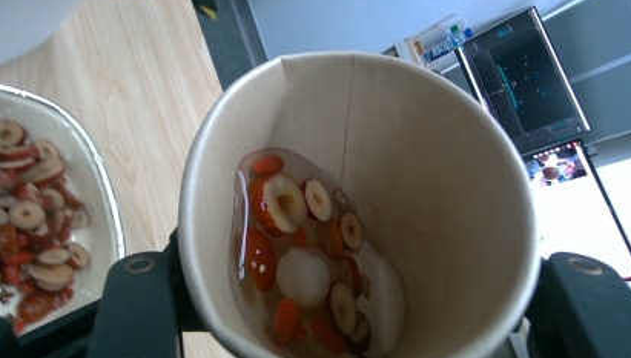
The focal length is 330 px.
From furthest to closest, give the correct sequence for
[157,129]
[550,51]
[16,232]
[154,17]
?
[550,51] > [154,17] > [157,129] > [16,232]

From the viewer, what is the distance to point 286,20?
1624mm

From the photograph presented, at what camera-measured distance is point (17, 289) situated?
0.563 feet

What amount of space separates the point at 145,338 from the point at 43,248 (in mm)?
171

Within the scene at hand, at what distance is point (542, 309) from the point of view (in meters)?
0.066

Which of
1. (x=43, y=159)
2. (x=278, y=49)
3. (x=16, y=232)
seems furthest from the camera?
(x=278, y=49)

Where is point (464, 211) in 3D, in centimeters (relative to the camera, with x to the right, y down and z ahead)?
(4.1, 0.9, 9.3)

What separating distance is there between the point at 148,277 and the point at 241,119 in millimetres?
46

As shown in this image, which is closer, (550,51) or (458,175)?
(458,175)

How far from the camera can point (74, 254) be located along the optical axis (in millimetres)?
190

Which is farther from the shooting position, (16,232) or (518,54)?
(518,54)

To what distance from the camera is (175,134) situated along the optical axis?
420mm

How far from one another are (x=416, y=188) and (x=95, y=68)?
0.389m

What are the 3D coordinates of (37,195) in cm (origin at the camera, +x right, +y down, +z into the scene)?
(-14.6, 0.9, 17.2)

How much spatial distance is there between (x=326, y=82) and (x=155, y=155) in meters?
0.337

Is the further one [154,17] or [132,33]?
[154,17]

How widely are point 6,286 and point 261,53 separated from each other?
1702mm

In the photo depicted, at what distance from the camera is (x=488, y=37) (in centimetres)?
145.7

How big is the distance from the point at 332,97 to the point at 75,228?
18.5 centimetres

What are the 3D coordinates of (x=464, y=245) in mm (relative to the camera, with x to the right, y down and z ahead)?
(41, 18, 92)

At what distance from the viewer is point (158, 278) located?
65 millimetres

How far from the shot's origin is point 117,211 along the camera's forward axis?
0.671ft

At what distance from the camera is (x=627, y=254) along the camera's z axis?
4.033ft
